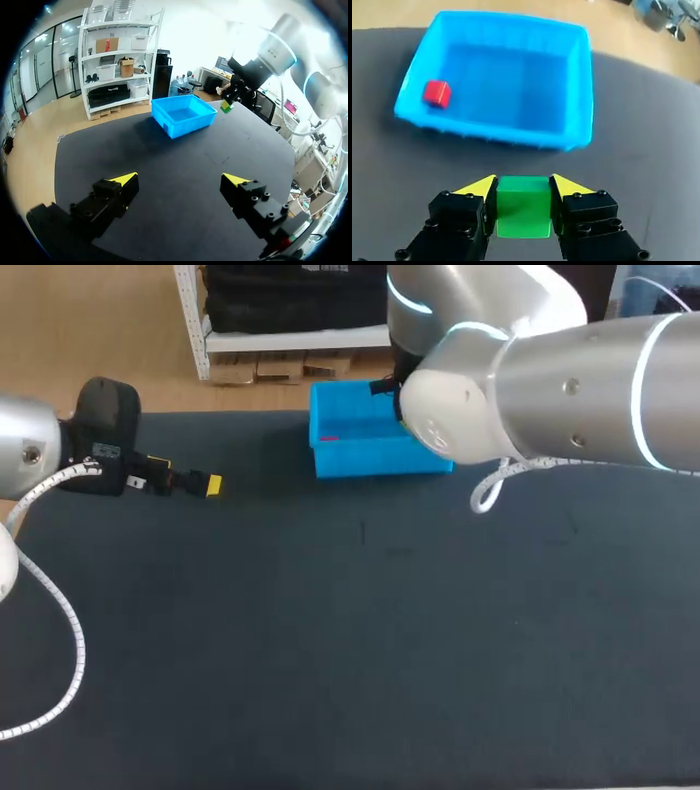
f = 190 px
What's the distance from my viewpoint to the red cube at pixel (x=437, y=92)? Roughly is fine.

23cm

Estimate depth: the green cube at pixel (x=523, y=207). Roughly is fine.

10cm

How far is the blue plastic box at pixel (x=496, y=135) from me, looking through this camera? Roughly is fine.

19cm

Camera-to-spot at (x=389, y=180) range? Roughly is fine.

22cm

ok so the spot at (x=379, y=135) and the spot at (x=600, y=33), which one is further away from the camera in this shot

the spot at (x=600, y=33)

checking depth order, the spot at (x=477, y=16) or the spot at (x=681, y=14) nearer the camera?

the spot at (x=477, y=16)

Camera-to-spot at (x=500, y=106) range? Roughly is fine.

27cm

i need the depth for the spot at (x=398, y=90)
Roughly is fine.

27cm

